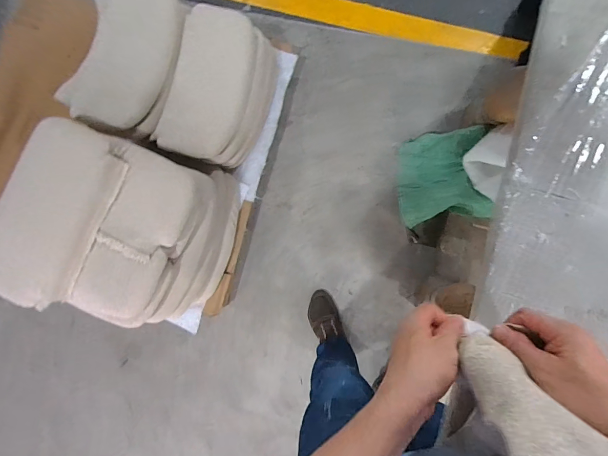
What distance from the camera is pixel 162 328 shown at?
1333 millimetres

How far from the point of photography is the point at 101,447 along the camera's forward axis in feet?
4.405

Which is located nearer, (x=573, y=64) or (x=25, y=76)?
(x=573, y=64)

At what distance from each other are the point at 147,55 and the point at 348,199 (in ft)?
2.623

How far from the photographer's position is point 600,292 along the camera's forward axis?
45.9 cm

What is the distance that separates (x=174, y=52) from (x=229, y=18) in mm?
200

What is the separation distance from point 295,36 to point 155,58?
0.568 meters

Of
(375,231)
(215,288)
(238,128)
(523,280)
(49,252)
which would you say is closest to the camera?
(523,280)

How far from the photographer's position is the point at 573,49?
1.575 ft

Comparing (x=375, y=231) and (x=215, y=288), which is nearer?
(x=215, y=288)

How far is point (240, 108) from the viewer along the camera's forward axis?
3.285 ft

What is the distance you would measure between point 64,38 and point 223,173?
34.69 inches

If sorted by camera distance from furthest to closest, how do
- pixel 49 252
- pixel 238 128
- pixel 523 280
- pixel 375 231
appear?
1. pixel 375 231
2. pixel 238 128
3. pixel 49 252
4. pixel 523 280

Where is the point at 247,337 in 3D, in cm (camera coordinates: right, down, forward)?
(-21.3, 41.1, 128.9)

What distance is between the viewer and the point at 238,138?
3.392 ft

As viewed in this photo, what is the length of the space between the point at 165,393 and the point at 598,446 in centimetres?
136.6

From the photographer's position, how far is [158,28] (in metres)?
0.988

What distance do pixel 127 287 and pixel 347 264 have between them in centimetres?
73.4

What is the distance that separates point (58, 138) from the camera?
0.846 meters

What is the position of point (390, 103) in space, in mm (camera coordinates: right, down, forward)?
(331, -479, 1263)

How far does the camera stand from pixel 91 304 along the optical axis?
0.883 meters

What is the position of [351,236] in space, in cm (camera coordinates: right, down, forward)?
(18.3, 3.0, 127.3)
